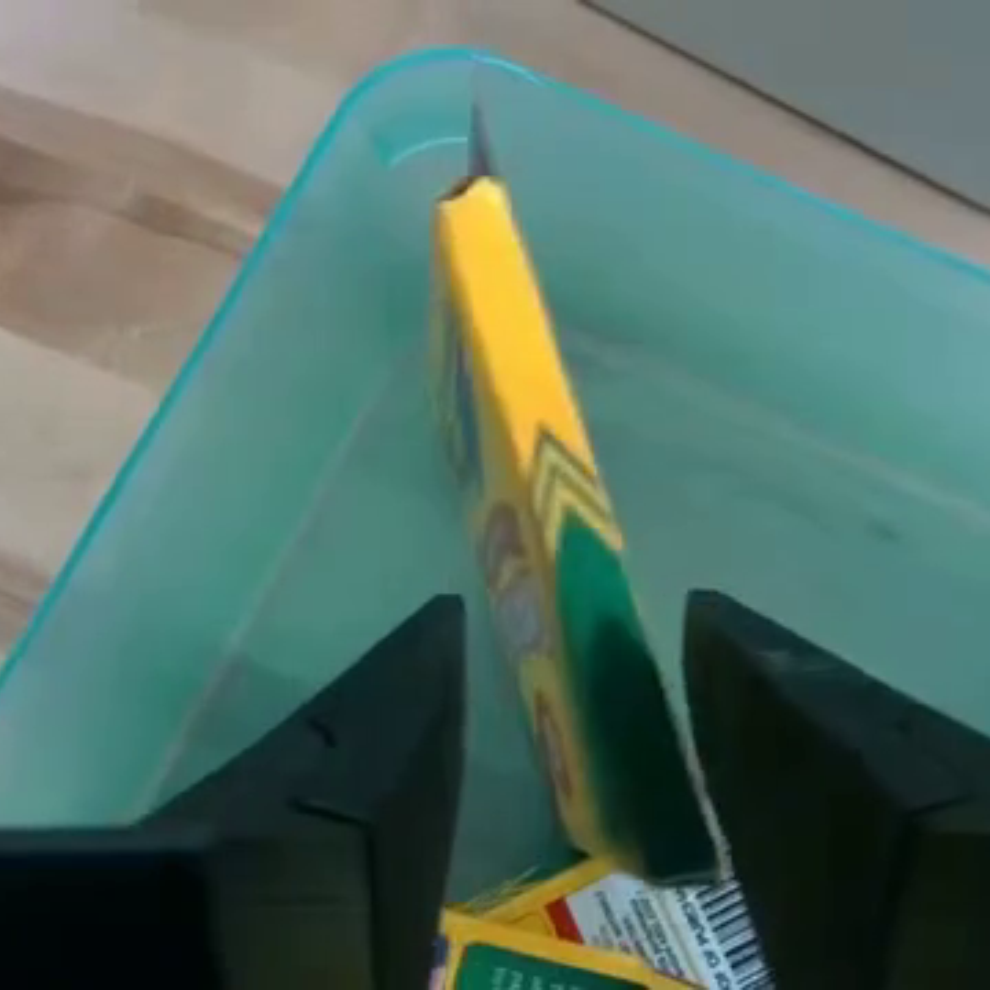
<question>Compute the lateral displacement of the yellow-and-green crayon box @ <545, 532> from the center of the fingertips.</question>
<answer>Probably 0.006 m left.</answer>
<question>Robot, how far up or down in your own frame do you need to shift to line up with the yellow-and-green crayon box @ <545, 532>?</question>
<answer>The yellow-and-green crayon box @ <545, 532> is 0.013 m up.</answer>
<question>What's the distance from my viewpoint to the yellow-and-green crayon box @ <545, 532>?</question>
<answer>The camera is 0.108 m from the yellow-and-green crayon box @ <545, 532>.</answer>
